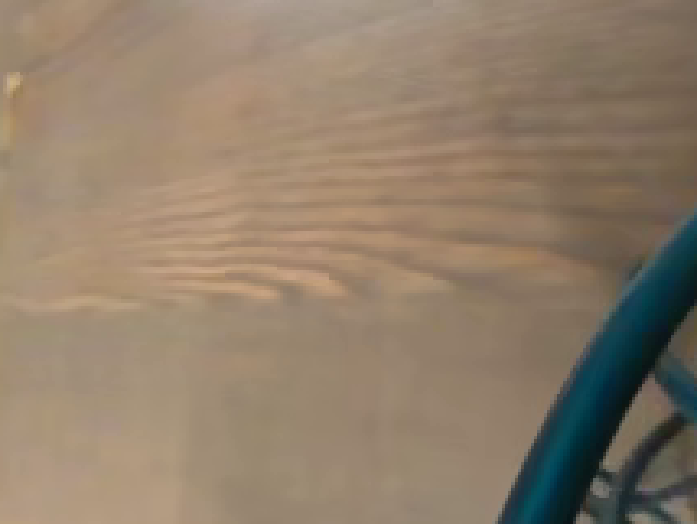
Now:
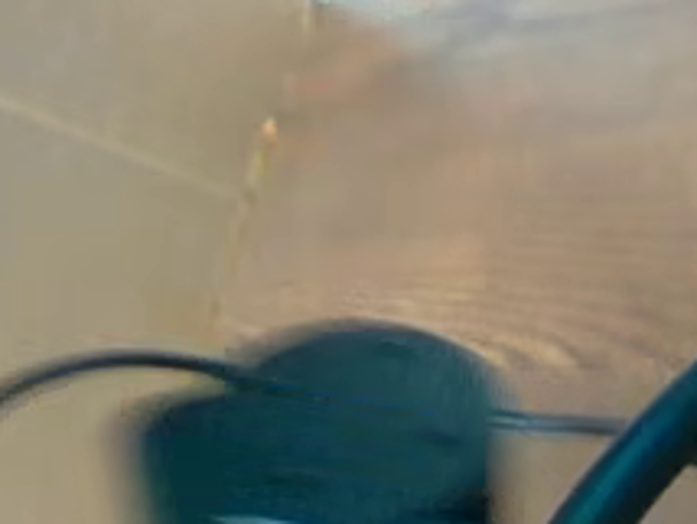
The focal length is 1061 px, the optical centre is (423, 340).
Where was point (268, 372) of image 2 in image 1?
moved
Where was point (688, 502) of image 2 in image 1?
[474, 423]
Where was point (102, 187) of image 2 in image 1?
out of view
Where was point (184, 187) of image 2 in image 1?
out of view
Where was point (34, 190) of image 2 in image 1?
out of view
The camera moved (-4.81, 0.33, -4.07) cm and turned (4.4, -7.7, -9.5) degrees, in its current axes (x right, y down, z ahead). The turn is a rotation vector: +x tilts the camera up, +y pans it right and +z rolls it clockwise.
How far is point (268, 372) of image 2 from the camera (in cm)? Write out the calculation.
Same point in image 1: it moved, so can't triangulate
Depth by eye ≈ 19.2 cm
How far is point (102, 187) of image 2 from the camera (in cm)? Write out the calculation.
Same point in image 1: out of view, so can't triangulate
Depth by eye ≈ 92.5 cm
